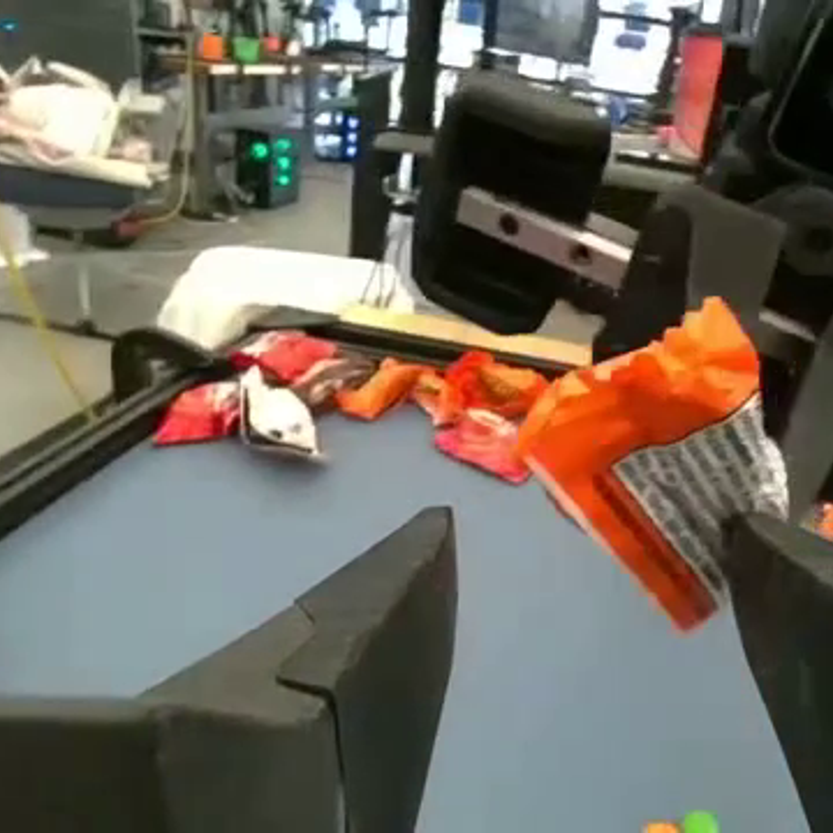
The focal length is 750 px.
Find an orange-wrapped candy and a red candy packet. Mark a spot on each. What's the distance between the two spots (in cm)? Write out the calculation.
Orange-wrapped candy: pixel (649, 452), depth ≈ 10.4 cm
Red candy packet: pixel (202, 415), depth ≈ 49.4 cm
Offset across the image ≈ 23.0 cm
Depth offset = 49.4 − 10.4 = 39.0 cm
Total distance = √(offset across the image² + depth offset²) = √(23.0² + 39.0²) = 45.3 cm
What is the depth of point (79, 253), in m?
3.160
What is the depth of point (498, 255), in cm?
20.6
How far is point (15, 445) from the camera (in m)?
2.028
